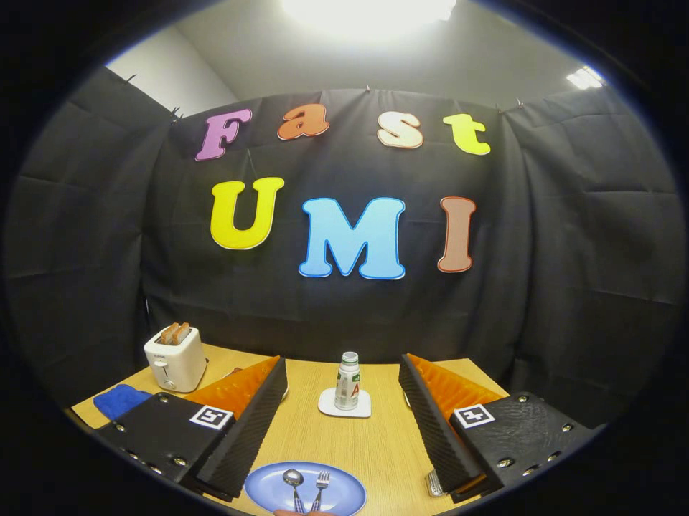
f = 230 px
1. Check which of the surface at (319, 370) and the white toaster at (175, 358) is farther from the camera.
The surface at (319, 370)
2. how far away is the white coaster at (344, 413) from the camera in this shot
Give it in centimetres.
~46.0 cm
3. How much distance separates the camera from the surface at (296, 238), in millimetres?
~851 mm
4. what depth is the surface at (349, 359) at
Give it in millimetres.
~488 mm
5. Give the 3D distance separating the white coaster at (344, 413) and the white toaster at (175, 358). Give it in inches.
~18.1 in
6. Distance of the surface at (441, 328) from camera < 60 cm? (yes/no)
No
